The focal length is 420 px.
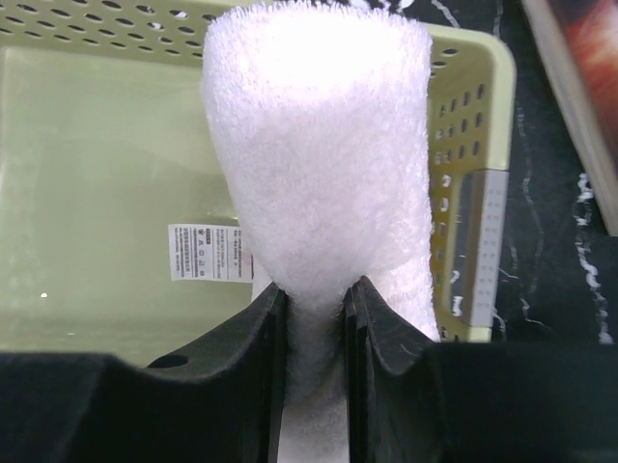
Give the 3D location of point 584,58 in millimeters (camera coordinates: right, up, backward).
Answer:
(184, 116, -264)

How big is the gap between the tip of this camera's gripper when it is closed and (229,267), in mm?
140

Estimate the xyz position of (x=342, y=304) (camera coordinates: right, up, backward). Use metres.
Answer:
(0.010, -0.021, -0.122)

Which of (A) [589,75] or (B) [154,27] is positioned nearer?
(B) [154,27]

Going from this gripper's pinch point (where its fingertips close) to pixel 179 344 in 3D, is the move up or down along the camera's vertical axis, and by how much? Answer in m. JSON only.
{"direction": "down", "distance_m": 0.055}

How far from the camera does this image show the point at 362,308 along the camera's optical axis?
4.23 inches

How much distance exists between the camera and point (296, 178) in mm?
108

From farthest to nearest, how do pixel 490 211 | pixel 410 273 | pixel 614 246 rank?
pixel 614 246
pixel 490 211
pixel 410 273

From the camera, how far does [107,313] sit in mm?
276

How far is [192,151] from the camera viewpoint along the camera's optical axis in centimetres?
27.3

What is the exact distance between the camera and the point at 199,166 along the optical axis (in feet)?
0.897

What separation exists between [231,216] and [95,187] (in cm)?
8.5

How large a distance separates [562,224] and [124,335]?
0.311 meters

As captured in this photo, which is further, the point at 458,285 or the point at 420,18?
the point at 420,18

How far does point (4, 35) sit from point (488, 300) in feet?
0.978

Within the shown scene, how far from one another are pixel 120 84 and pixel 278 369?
23.1cm

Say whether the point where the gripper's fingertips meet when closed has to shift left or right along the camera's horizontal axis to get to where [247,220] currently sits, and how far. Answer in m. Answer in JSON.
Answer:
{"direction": "left", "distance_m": 0.020}

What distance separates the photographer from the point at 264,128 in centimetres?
10.4

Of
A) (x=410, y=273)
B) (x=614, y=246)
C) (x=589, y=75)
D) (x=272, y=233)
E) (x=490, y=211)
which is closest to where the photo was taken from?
(x=272, y=233)

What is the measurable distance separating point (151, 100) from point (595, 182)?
12.03 inches

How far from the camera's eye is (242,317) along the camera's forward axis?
0.103 metres

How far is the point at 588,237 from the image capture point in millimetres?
290

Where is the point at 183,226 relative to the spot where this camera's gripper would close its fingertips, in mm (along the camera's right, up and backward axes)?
(-83, 22, -126)

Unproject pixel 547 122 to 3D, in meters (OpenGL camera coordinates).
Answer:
(0.170, 0.078, -0.284)

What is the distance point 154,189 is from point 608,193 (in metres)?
0.306

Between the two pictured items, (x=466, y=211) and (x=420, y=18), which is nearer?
(x=466, y=211)

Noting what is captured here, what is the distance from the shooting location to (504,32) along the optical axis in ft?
0.914
